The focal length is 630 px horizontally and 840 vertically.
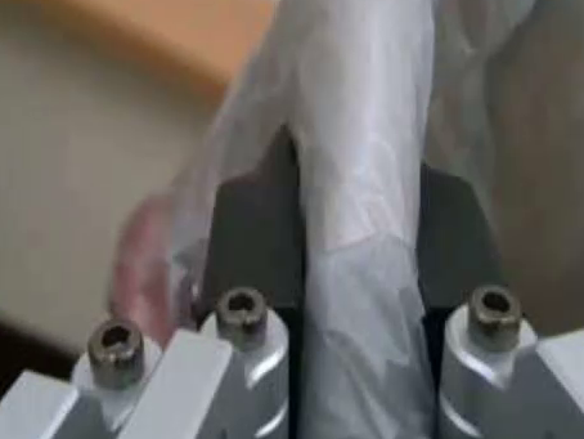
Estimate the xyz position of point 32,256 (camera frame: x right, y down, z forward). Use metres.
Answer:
(-0.156, 0.016, 0.378)

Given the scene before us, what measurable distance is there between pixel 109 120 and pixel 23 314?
0.376 ft

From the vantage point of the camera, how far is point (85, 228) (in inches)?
14.62

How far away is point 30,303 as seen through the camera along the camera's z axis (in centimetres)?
38.8

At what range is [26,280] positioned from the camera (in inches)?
15.08

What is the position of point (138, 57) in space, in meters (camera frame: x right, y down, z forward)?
(-0.080, -0.064, 0.324)

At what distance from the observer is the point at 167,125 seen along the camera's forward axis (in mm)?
352

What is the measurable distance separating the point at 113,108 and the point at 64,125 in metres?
0.029

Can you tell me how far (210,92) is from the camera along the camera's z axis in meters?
0.337

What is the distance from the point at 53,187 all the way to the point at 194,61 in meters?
0.105

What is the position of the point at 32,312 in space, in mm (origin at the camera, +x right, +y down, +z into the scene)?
(-160, 42, 390)

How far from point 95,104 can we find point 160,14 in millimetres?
58

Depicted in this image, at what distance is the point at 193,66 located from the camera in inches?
12.99

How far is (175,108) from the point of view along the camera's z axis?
0.348m

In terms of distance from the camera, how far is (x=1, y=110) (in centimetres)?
34.9

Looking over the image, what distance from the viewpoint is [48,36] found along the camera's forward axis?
1.096 ft
